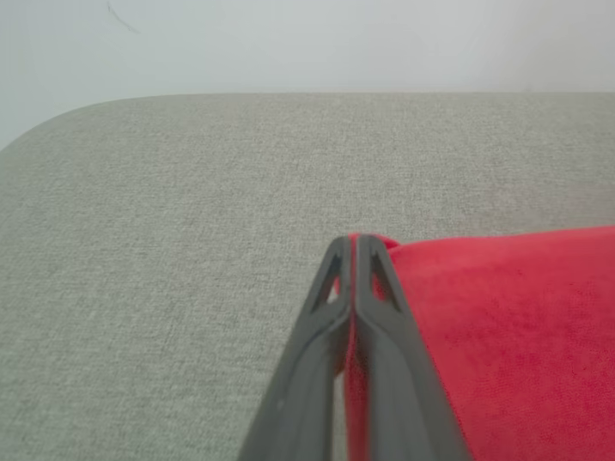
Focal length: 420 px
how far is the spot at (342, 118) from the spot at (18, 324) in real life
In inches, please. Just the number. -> 9
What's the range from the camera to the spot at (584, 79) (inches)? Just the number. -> 18
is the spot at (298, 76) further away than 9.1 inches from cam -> Yes.
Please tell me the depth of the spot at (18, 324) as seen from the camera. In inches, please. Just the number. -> 8
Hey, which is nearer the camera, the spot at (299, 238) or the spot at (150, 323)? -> spot at (150, 323)
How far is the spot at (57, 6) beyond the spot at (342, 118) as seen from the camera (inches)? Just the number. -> 7
